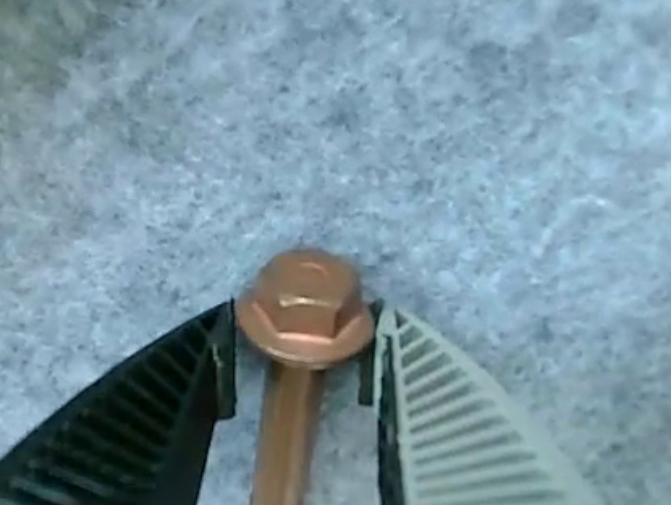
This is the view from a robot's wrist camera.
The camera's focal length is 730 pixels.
Can you measure the surface at x=177, y=96 to the surface at x=37, y=279, in millimetres? A rough figure will do. -> 37
Work out how far the surface at x=81, y=47 is from the camera's viewpoint. Give it in millimetres. A rough figure will do. -> 93
How far off is the surface at x=37, y=279 from whoever took this picture, in millimetres? A rough figure will do. -> 109
The surface at x=505, y=331 is how far from the camera, in millimetres? A rough figure will do. -> 118
